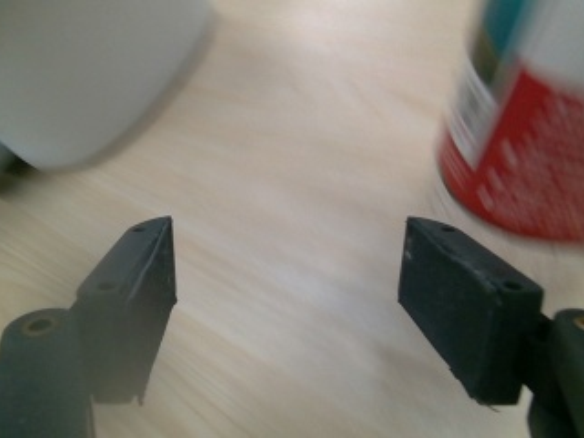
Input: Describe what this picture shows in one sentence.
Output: A blurry close-up shows two dark gripper fingers over a pale wood-grain surface, with a red and white container-like object at the upper right and a smooth whitish object at the upper left.
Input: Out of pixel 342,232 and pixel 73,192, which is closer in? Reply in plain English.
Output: Pixel 342,232 sits closer.
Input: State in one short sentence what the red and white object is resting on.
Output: The red and white object is on a light wood-grain surface.
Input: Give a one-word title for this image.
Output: Gripper
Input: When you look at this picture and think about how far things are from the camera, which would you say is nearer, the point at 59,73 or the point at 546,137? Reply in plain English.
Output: The point at 546,137, it seems.
